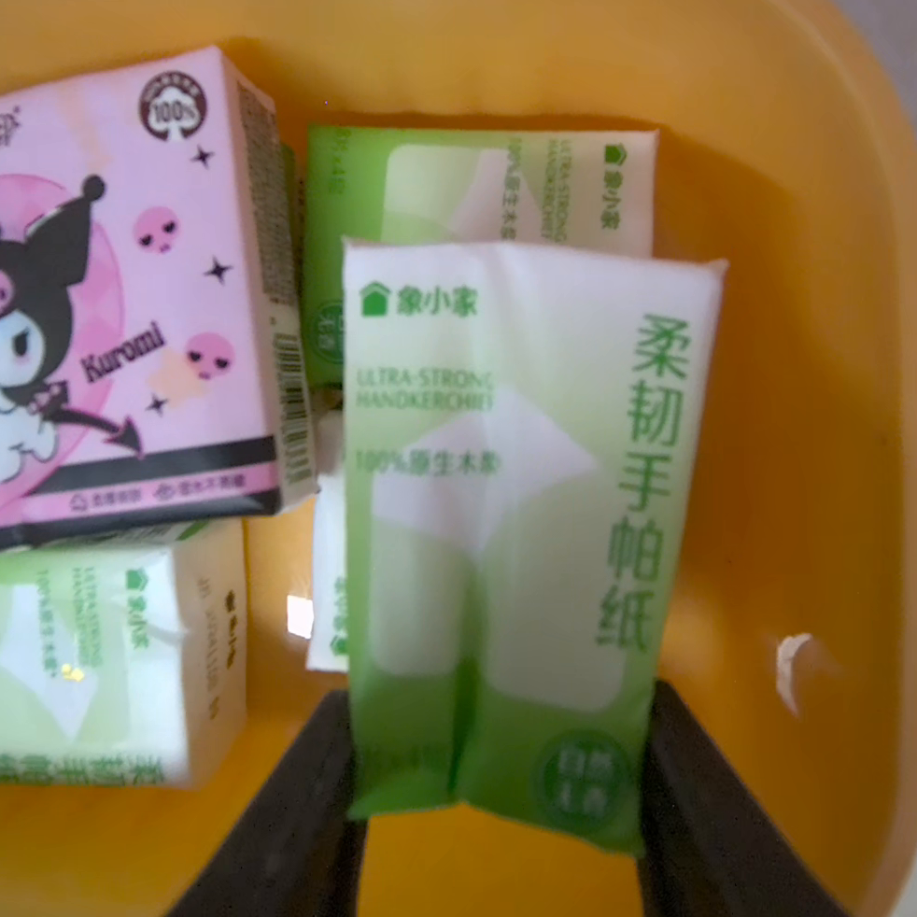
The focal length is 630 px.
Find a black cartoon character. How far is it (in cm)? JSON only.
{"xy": [14, 279], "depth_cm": 11.1}
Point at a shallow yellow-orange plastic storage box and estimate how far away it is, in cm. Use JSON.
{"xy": [599, 15], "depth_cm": 10.6}
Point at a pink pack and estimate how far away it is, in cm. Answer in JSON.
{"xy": [114, 178], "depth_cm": 10.9}
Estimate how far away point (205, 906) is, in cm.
6.1
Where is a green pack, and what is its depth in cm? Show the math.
Position in the image: (525, 384)
Edge pixels: (347, 515), (677, 558)
Span in the image = sqrt((677 - 347)^2 + (558 - 515)^2) = 333 px
True span: about 4.5 cm
Depth = focal length * true span / span in the image = 630 * 4.5 / 333 = 8.5 cm
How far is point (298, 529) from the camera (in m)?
0.161
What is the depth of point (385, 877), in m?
0.130
